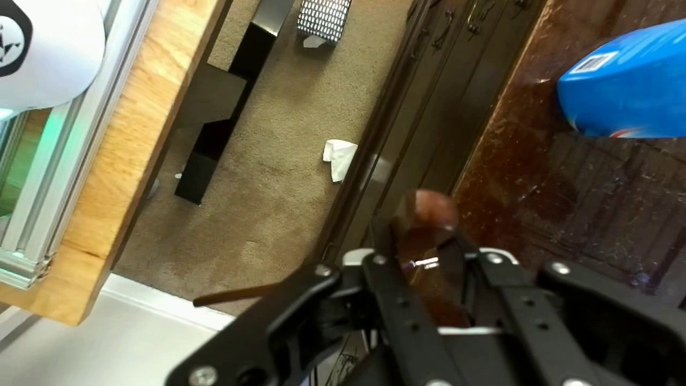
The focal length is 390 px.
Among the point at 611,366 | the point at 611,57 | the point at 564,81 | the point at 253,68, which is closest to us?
the point at 611,366

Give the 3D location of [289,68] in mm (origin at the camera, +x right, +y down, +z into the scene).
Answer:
(-168, -375, 1162)

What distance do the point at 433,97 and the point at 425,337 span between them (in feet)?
2.104

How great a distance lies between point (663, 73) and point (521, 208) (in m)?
0.177

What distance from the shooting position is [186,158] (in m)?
1.190

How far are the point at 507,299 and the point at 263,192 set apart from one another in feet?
3.875

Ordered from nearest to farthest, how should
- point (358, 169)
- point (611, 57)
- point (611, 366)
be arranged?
point (611, 366)
point (611, 57)
point (358, 169)

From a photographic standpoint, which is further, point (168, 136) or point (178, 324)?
point (178, 324)

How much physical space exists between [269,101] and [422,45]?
486 mm

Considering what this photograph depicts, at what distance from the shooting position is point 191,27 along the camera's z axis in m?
0.421

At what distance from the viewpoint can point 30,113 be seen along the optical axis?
42.2 centimetres

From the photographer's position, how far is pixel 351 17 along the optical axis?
3.757 feet

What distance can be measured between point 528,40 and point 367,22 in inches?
33.38

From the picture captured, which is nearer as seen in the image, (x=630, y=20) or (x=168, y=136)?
(x=630, y=20)

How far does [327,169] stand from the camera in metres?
1.242

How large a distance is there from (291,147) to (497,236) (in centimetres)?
87.4

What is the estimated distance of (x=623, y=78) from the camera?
1.047 ft

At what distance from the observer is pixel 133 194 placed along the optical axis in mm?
456

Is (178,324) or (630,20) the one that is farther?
(178,324)

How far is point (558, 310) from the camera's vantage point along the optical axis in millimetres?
116

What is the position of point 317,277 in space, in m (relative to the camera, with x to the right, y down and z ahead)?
(-0.009, 0.024, 0.117)

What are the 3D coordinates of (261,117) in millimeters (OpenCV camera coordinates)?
(-254, -236, 1188)

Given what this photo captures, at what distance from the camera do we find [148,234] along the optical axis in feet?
4.059
